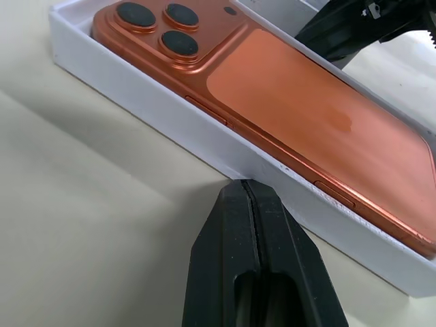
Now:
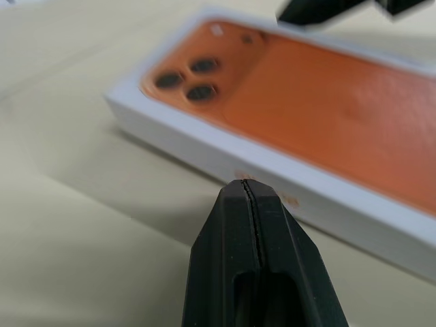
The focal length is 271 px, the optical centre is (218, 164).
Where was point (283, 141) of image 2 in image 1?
moved
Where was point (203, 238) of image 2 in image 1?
on the gripper
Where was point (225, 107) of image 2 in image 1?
moved
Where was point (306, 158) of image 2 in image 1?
moved
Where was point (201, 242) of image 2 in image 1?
on the gripper
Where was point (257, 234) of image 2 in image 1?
on the gripper
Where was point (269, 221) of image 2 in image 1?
on the gripper
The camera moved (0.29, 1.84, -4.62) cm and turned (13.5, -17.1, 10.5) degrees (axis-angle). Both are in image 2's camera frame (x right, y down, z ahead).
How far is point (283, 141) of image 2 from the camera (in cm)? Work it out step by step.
Same point in image 1: it moved, so can't triangulate
Depth by eye ≈ 10.5 cm
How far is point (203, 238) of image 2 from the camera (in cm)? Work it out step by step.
Same point in image 1: it moves with the camera, so can't triangulate
Depth by eye ≈ 6.8 cm
